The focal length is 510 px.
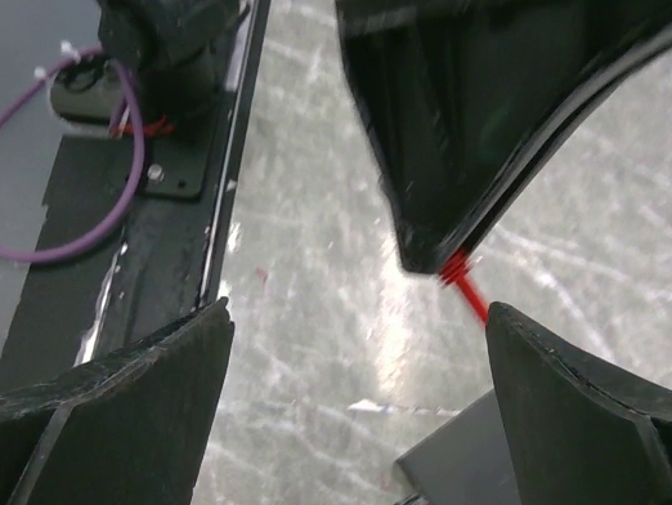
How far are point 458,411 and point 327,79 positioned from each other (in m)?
0.317

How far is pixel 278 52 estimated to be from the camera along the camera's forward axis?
486 millimetres

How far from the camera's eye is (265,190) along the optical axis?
1.393ft

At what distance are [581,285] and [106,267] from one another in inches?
14.81

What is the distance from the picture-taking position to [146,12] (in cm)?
31.3

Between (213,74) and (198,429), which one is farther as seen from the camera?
(213,74)

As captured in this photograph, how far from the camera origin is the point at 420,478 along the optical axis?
0.320 meters

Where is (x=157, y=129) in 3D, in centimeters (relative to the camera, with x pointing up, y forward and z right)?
(10.1, 42.5, -14.5)

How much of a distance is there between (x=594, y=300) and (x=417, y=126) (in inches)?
13.14

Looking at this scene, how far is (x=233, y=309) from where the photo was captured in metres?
0.382

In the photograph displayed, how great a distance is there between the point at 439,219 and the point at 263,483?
256mm

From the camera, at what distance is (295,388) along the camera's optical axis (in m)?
0.362

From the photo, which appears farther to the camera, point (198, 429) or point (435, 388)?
point (435, 388)

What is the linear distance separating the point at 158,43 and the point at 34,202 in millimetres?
164

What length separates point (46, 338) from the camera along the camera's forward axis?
359 millimetres

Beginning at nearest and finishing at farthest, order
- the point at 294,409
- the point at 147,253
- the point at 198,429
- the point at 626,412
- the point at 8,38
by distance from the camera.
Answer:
the point at 626,412, the point at 198,429, the point at 294,409, the point at 147,253, the point at 8,38

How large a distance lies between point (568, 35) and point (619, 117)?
1.508 ft

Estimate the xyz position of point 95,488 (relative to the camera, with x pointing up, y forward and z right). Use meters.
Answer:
(-0.037, 0.083, -0.038)

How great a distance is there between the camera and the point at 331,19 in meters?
0.510

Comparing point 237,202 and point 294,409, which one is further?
point 237,202

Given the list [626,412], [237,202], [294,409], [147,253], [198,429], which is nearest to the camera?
[626,412]

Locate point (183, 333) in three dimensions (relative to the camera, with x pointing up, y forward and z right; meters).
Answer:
(-0.018, 0.118, -0.035)

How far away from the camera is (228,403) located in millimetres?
355
